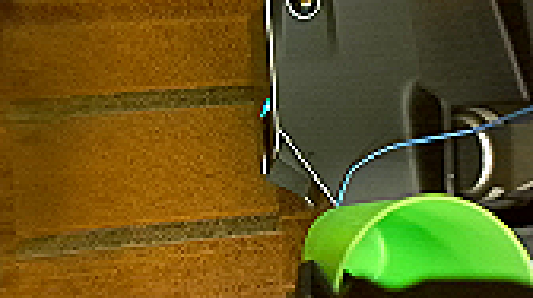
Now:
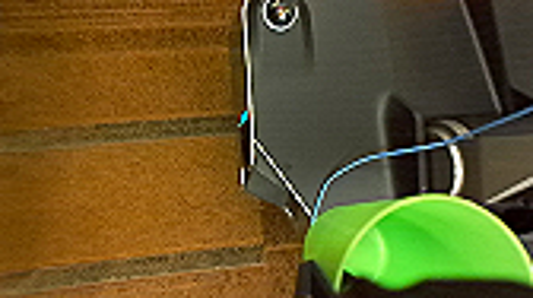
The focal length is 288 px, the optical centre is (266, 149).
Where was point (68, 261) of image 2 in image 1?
[90, 226]
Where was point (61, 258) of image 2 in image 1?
[84, 223]
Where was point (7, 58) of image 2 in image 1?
[30, 27]
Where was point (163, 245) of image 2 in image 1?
[181, 212]
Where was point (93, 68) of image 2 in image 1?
[112, 36]
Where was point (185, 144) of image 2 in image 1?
[202, 112]
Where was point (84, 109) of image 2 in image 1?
[103, 78]
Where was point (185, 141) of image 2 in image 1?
[203, 109]
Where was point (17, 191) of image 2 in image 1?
[41, 158]
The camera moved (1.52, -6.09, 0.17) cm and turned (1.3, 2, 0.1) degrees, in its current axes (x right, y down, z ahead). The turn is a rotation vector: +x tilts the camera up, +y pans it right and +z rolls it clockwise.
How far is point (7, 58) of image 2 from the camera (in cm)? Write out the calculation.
Match in image 1: (30, 27)
Lens distortion: small
Corrected for the turn = (30, 27) rotated by (-1.3, -2, -0.1) degrees = (15, 32)
Parallax in y = 32 - 58 = -26 px
Pixels from centre = 32 - 149 = -117 px
Depth = (focal length · move down - pixels from centre · move ahead) / parallax = (288 · (-6.09) - (-117) · 0.17) / (-26) = (-1753.92 - (-19.89)) / (-26) = -1734.03 / (-26) = 66.7 cm
